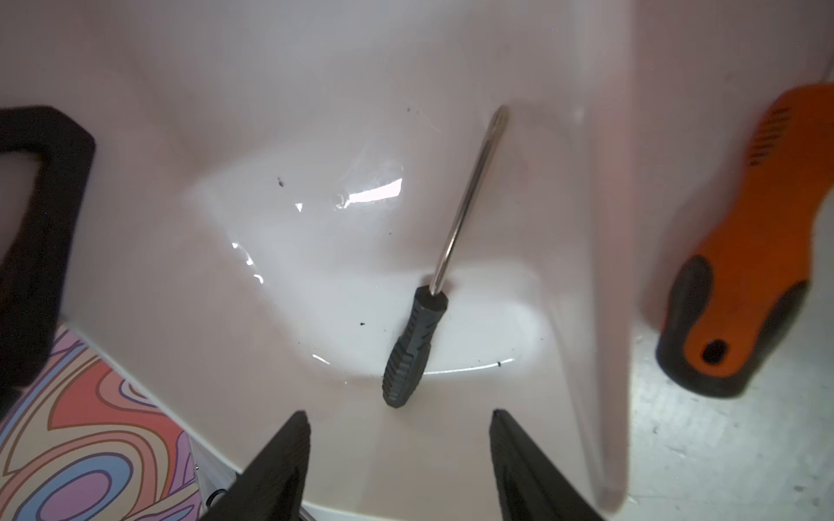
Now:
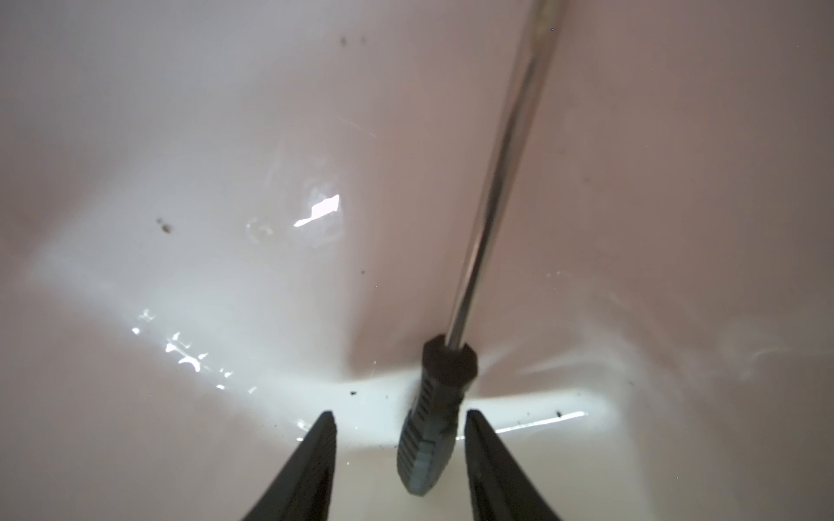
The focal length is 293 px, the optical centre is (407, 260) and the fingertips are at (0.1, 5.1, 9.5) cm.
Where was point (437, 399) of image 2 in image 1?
[420, 321]
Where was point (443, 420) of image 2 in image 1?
[421, 339]
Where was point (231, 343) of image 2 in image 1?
[291, 270]
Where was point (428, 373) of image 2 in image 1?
[418, 303]
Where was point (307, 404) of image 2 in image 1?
[327, 329]
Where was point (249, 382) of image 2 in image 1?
[293, 302]
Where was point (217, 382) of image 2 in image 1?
[272, 296]
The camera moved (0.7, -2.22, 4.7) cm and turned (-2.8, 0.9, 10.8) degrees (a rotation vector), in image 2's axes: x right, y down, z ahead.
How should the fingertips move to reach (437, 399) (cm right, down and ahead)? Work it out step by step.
In image 1: (420, 321)
Lens distortion: small
Without the rotation = (420, 321) rotated by (2.8, -0.9, -10.8) degrees = (425, 303)
Parallax in y = 303 - 399 = -96 px
Pixels from centre = 303 - 260 = 43 px
Depth = (focal length × move down - pixels from centre × move ahead) / parallax = (293 × (-2.22) - 43 × 4.7) / (-96) = (-650.46 - 202.1) / (-96) = -852.56 / (-96) = 8.9 cm
Right of the camera ≈ 0.9 cm
Down from the camera ≈ 4.0 cm
From the fingertips = (right, down, depth) - fingertips = (0.9, 4.0, 8.9) - (0.1, 5.1, 9.5) = (0.8, -1.1, -0.6) cm
Is that point where the fingertips would close? maybe
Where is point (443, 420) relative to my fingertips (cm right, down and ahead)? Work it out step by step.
In image 1: (421, 339)
Lens distortion: small
Without the rotation = (421, 339) rotated by (2.8, -0.9, -10.8) degrees = (429, 320)
Parallax in y = 320 - 420 = -100 px
Pixels from centre = 320 - 260 = 60 px
Depth = (focal length × move down - pixels from centre × move ahead) / parallax = (293 × (-2.22) - 60 × 4.7) / (-100) = (-650.46 - 282) / (-100) = -932.46 / (-100) = 9.3 cm
Right of the camera ≈ 1.1 cm
Down from the camera ≈ 4.8 cm
From the fingertips = (right, down, depth) - fingertips = (1.1, 4.8, 9.3) - (0.1, 5.1, 9.5) = (1.0, -0.3, -0.2) cm
Is that point where the fingertips would close? yes
